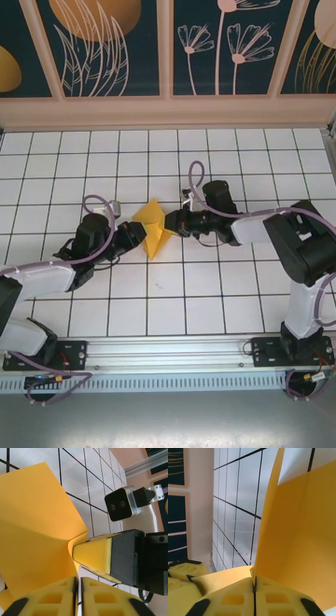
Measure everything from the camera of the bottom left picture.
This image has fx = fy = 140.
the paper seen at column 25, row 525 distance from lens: 14.0 cm
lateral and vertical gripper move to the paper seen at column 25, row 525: Left 5.4 cm and up 1.7 cm
